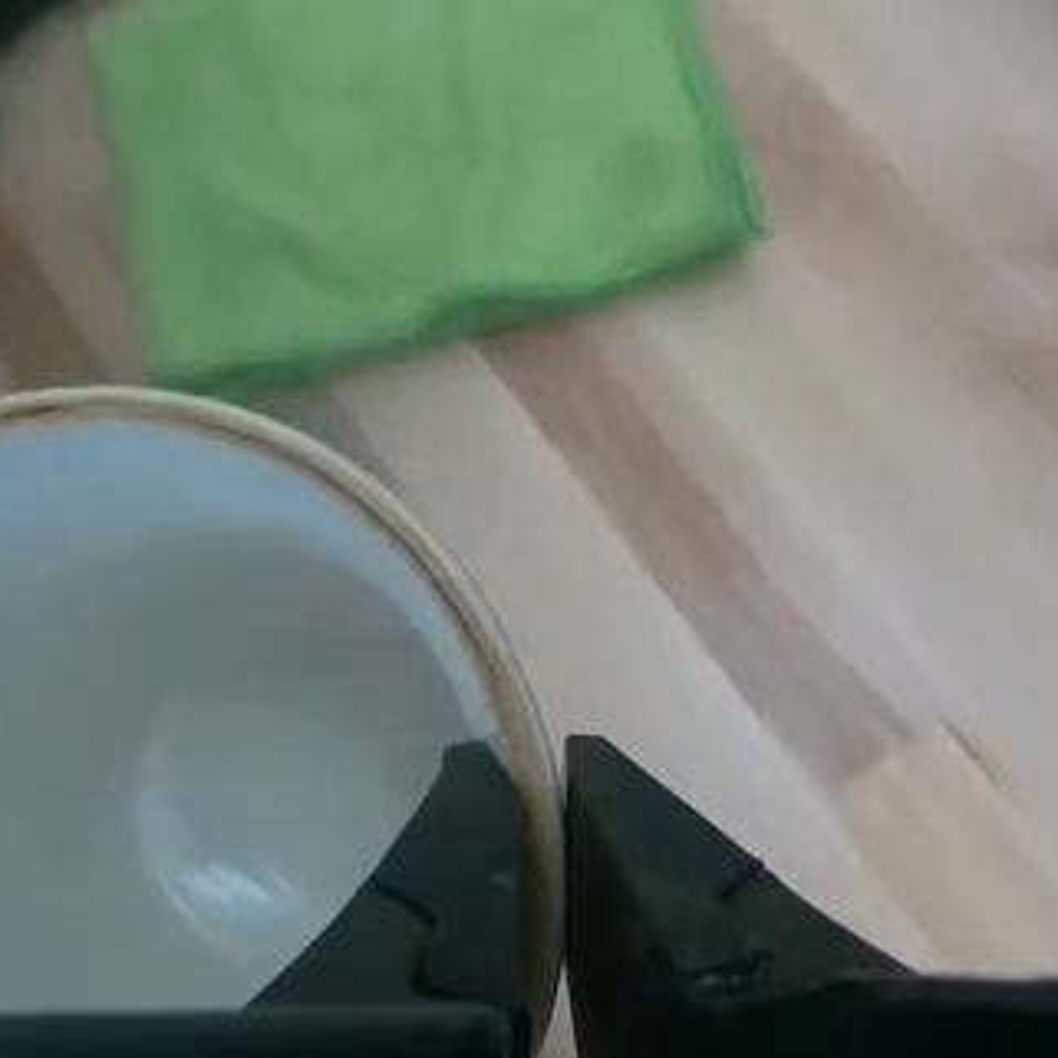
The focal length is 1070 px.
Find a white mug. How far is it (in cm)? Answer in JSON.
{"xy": [70, 680], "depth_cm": 12.8}
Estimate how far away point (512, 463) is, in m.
0.322
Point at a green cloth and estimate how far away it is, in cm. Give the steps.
Position in the image: (416, 169)
Edge pixels: (121, 207), (721, 99)
Size in pixels = √((721 - 121)² + (207 - 99)²) = 610 px
Actual size ≈ 18.9 cm
Distance from the camera = focal length · actual size / size in pixels = 1070 · 18.9 / 610 = 33.2 cm
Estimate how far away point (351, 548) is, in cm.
11.5
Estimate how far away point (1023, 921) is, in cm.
27.0
